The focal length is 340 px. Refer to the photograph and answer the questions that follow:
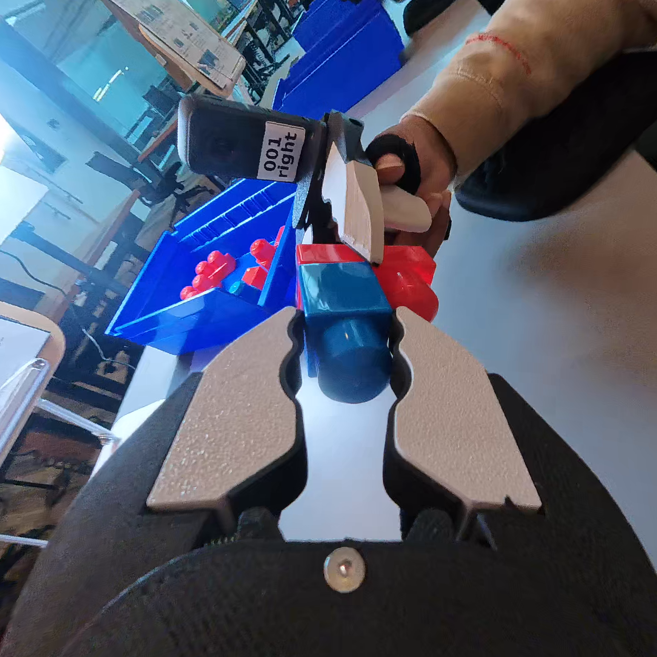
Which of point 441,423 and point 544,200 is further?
point 544,200

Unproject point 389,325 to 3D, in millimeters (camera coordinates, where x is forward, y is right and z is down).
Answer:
(125, 23, -1)

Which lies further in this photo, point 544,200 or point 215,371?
point 544,200

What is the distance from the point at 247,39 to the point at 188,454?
6.001 metres

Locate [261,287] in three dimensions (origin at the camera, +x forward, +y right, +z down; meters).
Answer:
(0.478, -0.091, -0.055)

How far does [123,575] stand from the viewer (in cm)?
5.3

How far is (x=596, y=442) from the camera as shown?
18.1 cm

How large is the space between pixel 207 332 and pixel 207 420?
415 mm

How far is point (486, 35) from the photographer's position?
0.902 feet

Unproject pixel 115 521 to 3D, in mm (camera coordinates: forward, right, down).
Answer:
(61, -37, 34)

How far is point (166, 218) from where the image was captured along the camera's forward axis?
15.322ft

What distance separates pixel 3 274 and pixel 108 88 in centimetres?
328.9

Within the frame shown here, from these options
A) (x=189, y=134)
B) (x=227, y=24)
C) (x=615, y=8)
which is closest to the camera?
(x=189, y=134)

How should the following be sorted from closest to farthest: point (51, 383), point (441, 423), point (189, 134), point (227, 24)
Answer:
point (441, 423)
point (189, 134)
point (51, 383)
point (227, 24)

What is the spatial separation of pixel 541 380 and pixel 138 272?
4053mm

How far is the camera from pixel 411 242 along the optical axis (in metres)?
0.234

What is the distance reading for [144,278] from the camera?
0.583 m

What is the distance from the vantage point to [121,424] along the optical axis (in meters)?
0.572

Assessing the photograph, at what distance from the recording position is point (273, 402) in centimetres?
8.5

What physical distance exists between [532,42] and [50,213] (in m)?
5.901

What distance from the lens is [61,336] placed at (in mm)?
470

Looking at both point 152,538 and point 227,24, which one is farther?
point 227,24

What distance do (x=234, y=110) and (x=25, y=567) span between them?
9.977ft
